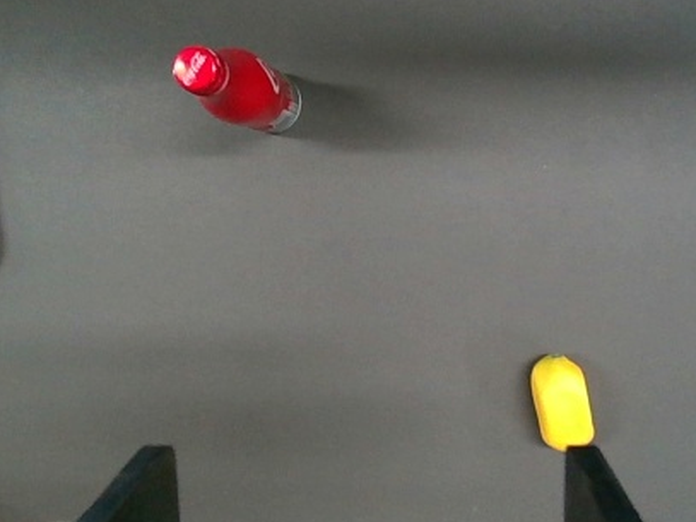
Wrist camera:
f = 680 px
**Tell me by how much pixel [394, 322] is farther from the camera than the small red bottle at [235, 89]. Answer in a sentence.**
That's about 7.2 in.

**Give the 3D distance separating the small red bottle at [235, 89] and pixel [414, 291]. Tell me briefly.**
Roughly 10.2 in.

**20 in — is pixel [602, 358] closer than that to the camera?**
No

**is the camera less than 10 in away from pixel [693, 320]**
No

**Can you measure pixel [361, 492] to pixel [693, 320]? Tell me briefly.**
~13.5 in

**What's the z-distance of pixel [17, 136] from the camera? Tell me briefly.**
Roughly 24.6 in.

